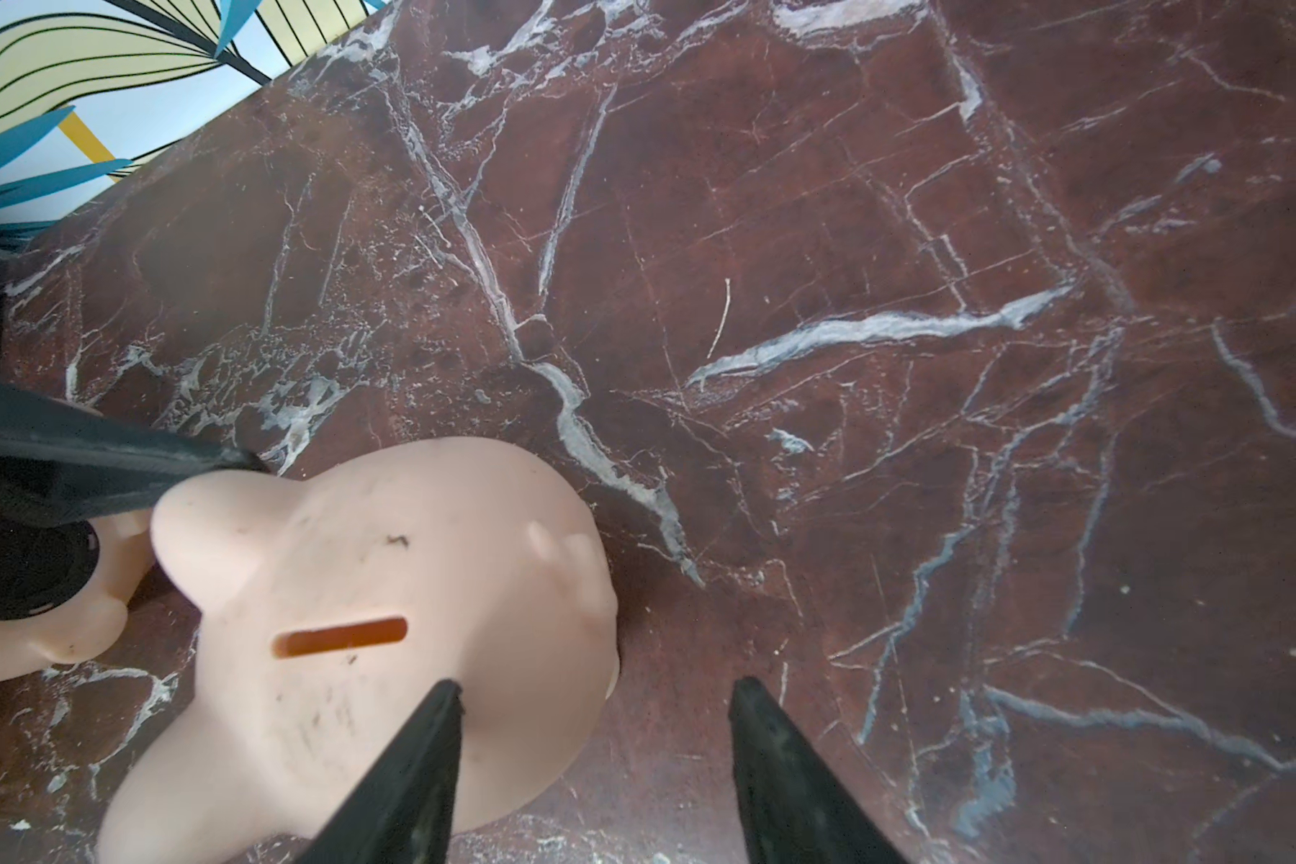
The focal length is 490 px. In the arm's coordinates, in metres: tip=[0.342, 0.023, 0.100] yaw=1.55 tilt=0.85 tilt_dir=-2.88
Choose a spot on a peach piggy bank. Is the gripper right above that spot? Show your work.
Peach piggy bank: pixel (392, 574)
Where the gripper would land: (670, 660)
Gap right in the image ≈ -0.042 m
Gap up in the image ≈ 0.022 m
Image right, in the arm's axes = (cos(yaw), sin(yaw)) = (cos(1.55), sin(1.55)) = (0.021, 1.000)
Image up, in the arm's axes = (-sin(yaw), cos(yaw)) = (-1.000, 0.021)
Move = gap right × image right + gap up × image up = -0.042 × (0.021, 1.000) + 0.022 × (-1.000, 0.021) = (-0.023, -0.042) m
Target = tip + move = (0.342, 0.023) + (-0.023, -0.042) = (0.319, -0.019) m
Distance to move = √((-0.023)² + (-0.042)²) = 0.048 m
Lined up (within 0.02 m)? 0.048 ≥ 0.02, so no
